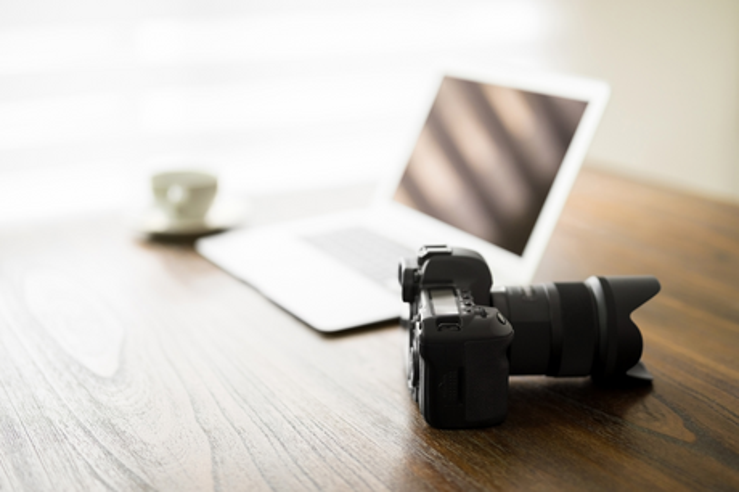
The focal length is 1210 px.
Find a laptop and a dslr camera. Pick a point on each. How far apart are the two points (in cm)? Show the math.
Laptop: at (434, 198), depth ≈ 133.2 cm
Dslr camera: at (508, 333), depth ≈ 94.6 cm
Offset in the image plane ≈ 12.7 cm
Depth offset = 133.2 - 94.6 = 38.6 cm
Total distance = sqrt(offset in the image plane^2 + depth offset^2) = sqrt(12.7^2 + 38.6^2) = 40.6 cm
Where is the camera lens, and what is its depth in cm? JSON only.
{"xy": [575, 325], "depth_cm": 99.7}
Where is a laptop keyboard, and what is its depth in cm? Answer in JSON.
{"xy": [363, 253], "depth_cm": 131.9}
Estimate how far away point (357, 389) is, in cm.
103.1
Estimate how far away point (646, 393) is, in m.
1.023
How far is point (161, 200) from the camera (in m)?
1.398
